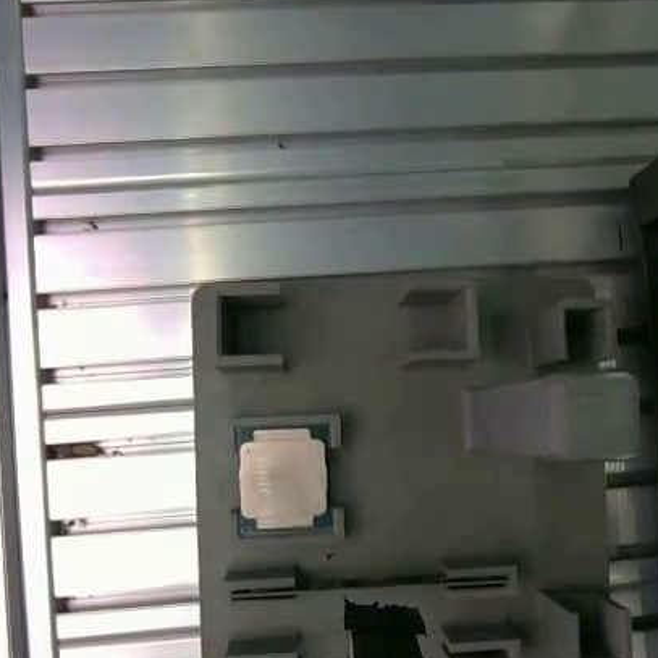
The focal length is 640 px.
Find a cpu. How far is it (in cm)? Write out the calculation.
Pixel: (282, 480)
Opposite edges: (282, 427), (282, 529)
Size in the image = 529 - 427 = 102 px
True size ~ 5.1 cm
Depth = focal length * true size / size in the image = 640 * 5.1 / 102 = 32.0 cm
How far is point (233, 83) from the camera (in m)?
0.347
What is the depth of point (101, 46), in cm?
34.4
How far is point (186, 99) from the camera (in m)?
0.345
